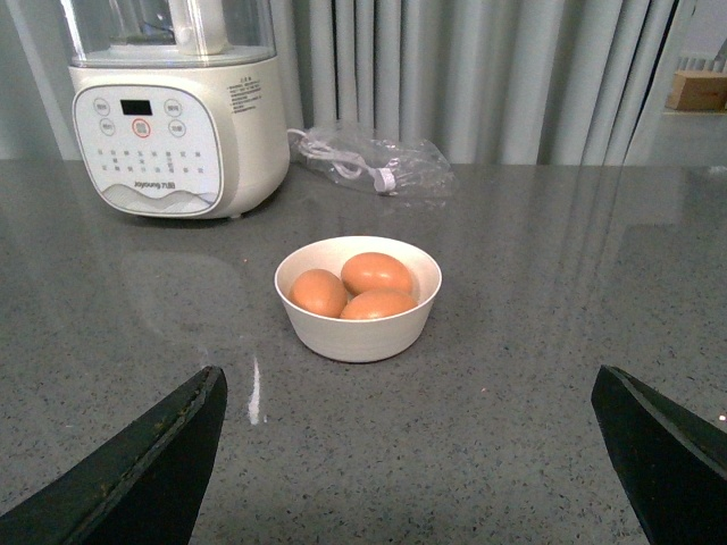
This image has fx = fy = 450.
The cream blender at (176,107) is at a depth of 42.5 centimetres.
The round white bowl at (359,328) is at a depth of 27.9 centimetres.
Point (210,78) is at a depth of 42.6 centimetres.
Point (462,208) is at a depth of 55.6 centimetres.
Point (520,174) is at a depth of 67.4 centimetres.
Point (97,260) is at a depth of 44.1 centimetres.
